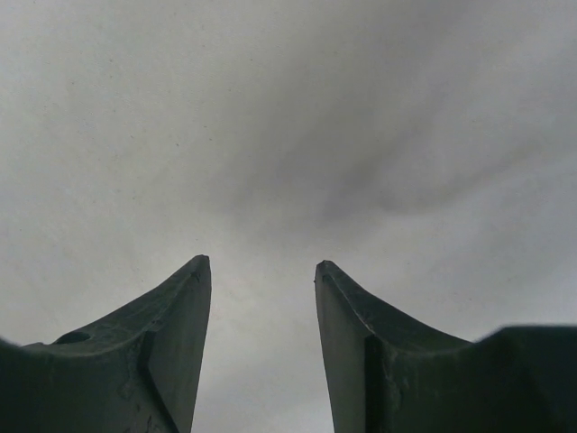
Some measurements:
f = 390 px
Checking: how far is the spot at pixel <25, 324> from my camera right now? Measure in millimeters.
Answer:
213
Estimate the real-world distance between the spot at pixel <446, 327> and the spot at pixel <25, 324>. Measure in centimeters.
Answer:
23.0
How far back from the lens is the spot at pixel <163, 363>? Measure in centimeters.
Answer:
7.9
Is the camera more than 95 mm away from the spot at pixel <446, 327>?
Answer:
Yes
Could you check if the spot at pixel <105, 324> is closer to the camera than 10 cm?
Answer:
Yes
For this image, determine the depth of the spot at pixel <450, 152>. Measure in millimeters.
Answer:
153
